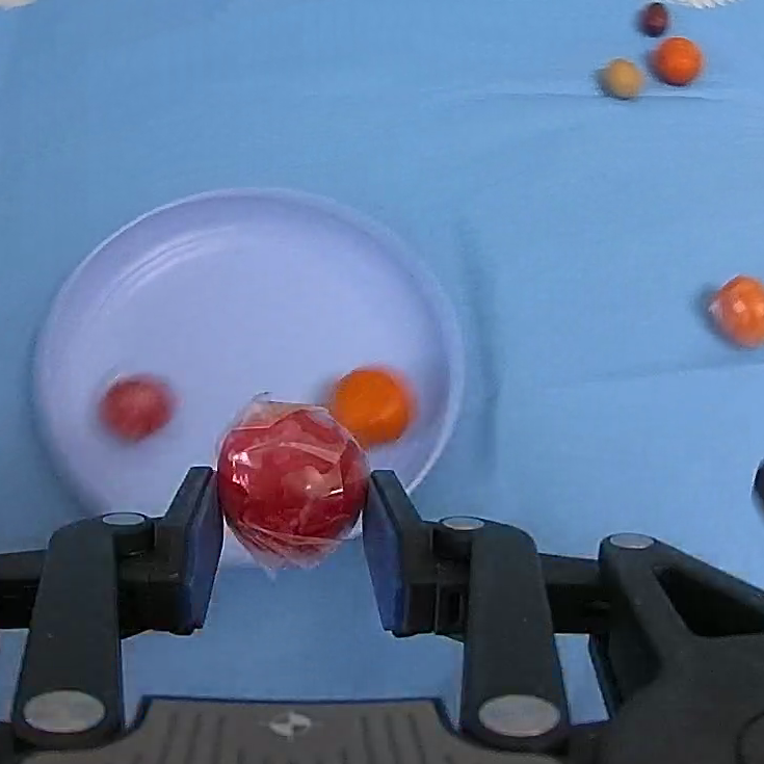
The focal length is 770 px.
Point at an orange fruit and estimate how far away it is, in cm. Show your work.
Location: (372, 403)
Endpoints: (348, 373), (403, 434)
Size in the image = √((403 - 348)² + (434 - 373)²) = 82 px
Real size ≈ 3.7 cm
Depth = focal length · real size / size in the image = 770 · 3.7 / 82 = 34.7 cm
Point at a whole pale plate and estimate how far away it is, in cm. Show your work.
Location: (216, 271)
Endpoints: (32, 368), (452, 322)
Size in the image = √((452 - 32)² + (368 - 322)²) = 423 px
Real size ≈ 20.1 cm
Depth = focal length · real size / size in the image = 770 · 20.1 / 423 = 36.6 cm
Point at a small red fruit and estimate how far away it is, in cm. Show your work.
Location: (135, 406)
Endpoints: (103, 429), (168, 386)
Size in the image = √((168 - 103)² + (429 - 386)²) = 78 px
Real size ≈ 3.6 cm
Depth = focal length · real size / size in the image = 770 · 3.6 / 78 = 35.5 cm
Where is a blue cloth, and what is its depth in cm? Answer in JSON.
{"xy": [528, 188], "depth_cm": 44.6}
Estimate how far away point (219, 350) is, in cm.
37.8
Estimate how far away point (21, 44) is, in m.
0.509
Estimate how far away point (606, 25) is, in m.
0.532
